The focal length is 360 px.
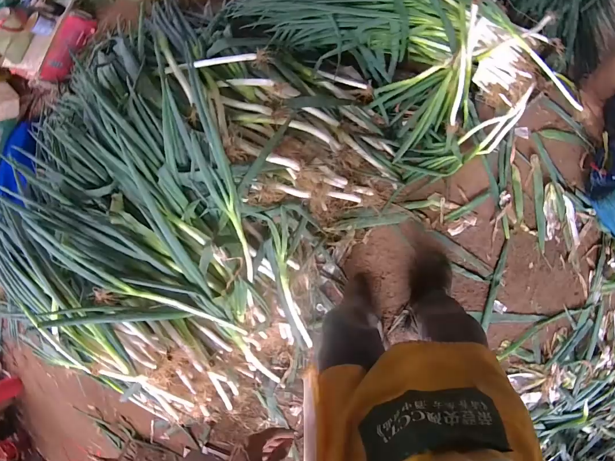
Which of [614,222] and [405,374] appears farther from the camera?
[614,222]

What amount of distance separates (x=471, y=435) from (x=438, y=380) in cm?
14.3

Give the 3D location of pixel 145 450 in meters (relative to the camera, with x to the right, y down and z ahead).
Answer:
(-0.845, 1.134, 1.445)

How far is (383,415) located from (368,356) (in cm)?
17.5

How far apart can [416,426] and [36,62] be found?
192.5cm

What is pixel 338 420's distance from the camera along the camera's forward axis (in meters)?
0.493

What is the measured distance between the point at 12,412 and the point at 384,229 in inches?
107.74

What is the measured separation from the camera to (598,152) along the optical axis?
0.946 metres

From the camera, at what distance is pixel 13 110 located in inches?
48.98

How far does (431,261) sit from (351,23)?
0.802m

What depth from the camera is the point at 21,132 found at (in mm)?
1328

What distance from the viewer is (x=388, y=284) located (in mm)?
1190

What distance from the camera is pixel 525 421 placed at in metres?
0.409

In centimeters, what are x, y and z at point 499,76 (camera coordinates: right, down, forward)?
(58.0, -48.0, 88.8)

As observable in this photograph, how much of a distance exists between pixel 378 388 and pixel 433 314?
39.1cm

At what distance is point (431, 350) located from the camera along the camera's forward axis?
592 mm

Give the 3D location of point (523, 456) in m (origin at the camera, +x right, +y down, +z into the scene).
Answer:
(0.300, 0.289, 0.338)

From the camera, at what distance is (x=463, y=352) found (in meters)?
0.575

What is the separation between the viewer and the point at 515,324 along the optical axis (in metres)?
1.084
